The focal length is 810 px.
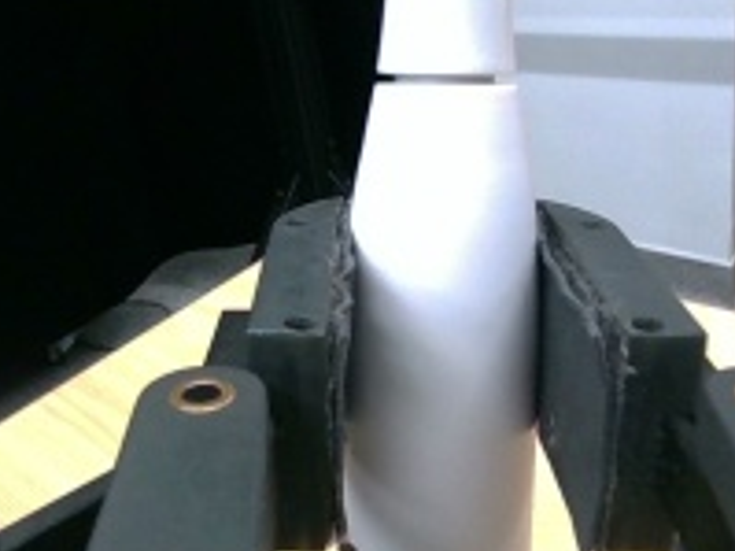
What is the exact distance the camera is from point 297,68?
1402 millimetres

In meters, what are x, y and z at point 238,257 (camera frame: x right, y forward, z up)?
(-0.252, 1.574, 0.038)

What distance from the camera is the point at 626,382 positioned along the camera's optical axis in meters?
0.074

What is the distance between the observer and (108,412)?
451mm

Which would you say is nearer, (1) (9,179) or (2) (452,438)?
(2) (452,438)

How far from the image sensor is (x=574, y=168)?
57.04 inches

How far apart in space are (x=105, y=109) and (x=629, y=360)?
137.7 cm

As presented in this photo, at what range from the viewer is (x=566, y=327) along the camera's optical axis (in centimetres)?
8.7

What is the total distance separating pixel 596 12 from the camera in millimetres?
1296

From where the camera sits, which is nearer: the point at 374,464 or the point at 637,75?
the point at 374,464

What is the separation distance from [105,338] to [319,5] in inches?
27.89

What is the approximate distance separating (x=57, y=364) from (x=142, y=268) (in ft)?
0.723

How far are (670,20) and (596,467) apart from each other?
4.289ft

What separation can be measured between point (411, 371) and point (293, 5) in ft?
4.497

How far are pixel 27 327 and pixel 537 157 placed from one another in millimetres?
936

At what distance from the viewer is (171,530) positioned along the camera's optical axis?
0.185 ft

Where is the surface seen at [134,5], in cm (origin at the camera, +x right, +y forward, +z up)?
(-39.5, 133.4, 45.9)

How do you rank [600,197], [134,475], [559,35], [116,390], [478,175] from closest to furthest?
1. [134,475]
2. [478,175]
3. [116,390]
4. [559,35]
5. [600,197]

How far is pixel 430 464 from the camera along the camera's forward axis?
0.094 m

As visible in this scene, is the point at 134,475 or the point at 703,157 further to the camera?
the point at 703,157

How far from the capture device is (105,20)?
130.0 centimetres

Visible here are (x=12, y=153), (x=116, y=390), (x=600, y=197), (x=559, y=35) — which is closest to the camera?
(x=116, y=390)

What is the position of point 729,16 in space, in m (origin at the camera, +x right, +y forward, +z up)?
(0.544, 1.177, 0.389)
